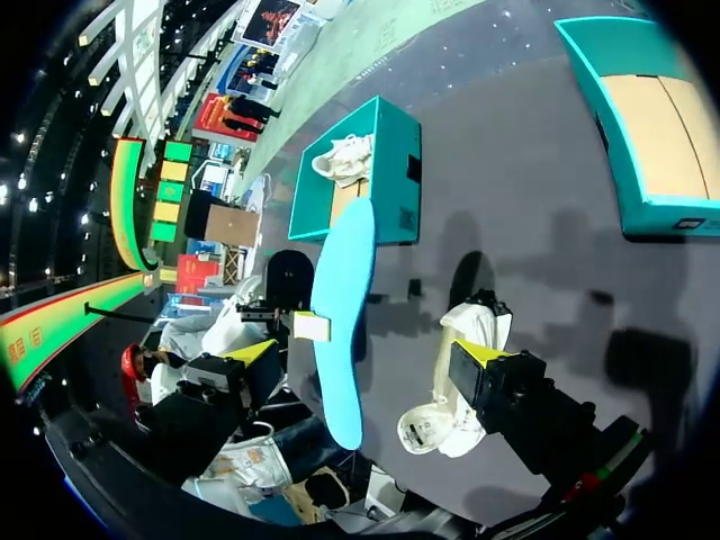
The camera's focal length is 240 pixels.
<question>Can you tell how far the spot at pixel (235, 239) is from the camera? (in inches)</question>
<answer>About 172.9 in</answer>
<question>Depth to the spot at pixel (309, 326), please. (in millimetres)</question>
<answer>About 212 mm</answer>
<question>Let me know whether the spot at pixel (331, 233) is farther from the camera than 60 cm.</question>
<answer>No</answer>
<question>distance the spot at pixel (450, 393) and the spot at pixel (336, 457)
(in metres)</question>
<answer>About 1.418 m</answer>
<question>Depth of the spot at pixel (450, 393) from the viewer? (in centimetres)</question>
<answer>About 29.7 cm</answer>
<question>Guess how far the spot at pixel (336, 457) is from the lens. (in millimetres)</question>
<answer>About 1144 mm</answer>
